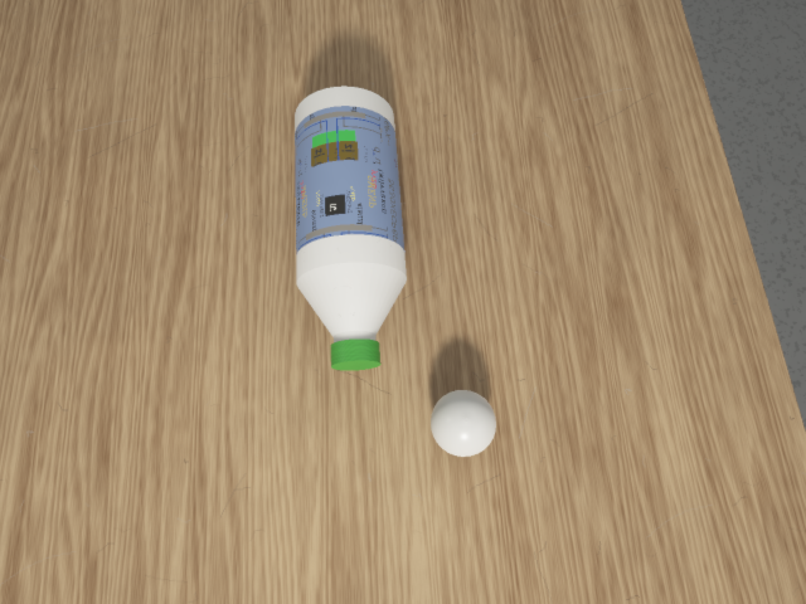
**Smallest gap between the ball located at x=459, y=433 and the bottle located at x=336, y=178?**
approx. 4.2 cm

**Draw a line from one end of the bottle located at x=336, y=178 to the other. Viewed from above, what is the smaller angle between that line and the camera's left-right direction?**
approx. 86 deg

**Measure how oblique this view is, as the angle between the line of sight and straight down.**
approx. 18 deg

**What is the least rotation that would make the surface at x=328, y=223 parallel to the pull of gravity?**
approx. 73 deg

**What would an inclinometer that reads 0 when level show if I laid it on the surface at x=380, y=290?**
approx. 53 deg

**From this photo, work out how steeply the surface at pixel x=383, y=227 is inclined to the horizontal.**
approx. 41 deg

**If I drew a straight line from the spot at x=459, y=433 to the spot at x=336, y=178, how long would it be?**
approx. 16.8 cm

